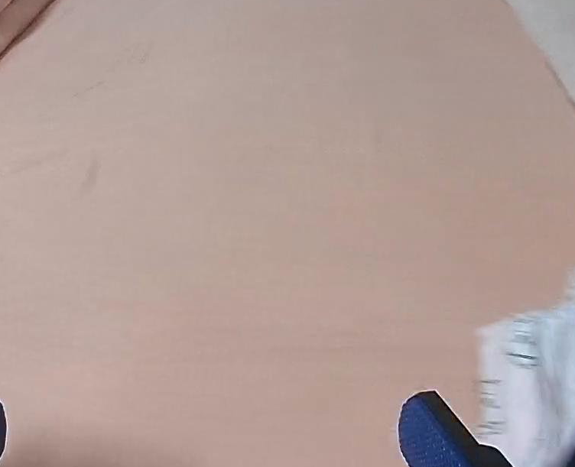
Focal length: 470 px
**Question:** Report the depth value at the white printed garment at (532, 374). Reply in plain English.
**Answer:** As far as I can tell, the white printed garment at (532, 374) is 29.1 centimeters from the camera.

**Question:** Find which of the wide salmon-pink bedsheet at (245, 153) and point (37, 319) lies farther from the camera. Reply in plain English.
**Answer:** Looking at the wide salmon-pink bedsheet at (245, 153) and point (37, 319), the one further back is the wide salmon-pink bedsheet at (245, 153).

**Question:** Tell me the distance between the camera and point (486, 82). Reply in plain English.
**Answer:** Measured from the camera, point (486, 82) is 58.9 centimeters away.

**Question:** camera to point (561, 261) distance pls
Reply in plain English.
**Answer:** Seen from the camera, point (561, 261) lies at a depth of 40.0 centimeters.

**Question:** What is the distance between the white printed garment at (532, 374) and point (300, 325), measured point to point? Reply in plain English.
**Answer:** A straight line from the white printed garment at (532, 374) to point (300, 325) would be 18.9 centimeters long.

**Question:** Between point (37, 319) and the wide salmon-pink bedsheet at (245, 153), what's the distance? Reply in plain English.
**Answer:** The distance of point (37, 319) from the wide salmon-pink bedsheet at (245, 153) is about 28.1 centimeters.

